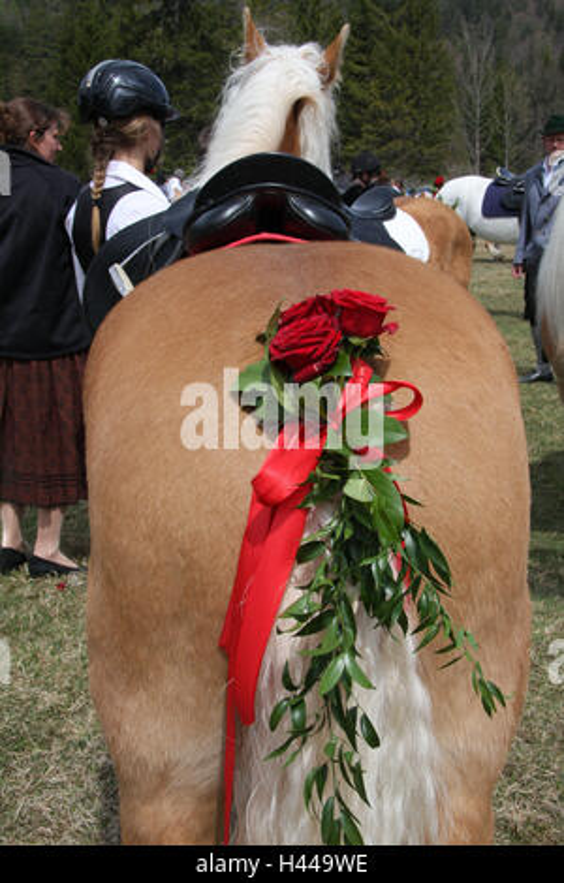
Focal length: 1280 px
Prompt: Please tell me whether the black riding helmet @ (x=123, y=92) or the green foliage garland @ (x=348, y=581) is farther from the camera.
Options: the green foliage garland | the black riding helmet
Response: the black riding helmet

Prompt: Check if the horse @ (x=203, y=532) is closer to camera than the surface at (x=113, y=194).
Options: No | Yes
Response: Yes

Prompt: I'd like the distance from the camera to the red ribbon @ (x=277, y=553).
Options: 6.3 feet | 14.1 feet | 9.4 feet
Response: 6.3 feet

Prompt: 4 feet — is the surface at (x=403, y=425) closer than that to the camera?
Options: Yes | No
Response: No

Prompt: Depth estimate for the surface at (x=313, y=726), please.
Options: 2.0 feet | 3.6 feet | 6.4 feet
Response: 6.4 feet

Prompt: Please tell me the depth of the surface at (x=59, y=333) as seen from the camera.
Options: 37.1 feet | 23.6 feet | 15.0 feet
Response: 15.0 feet

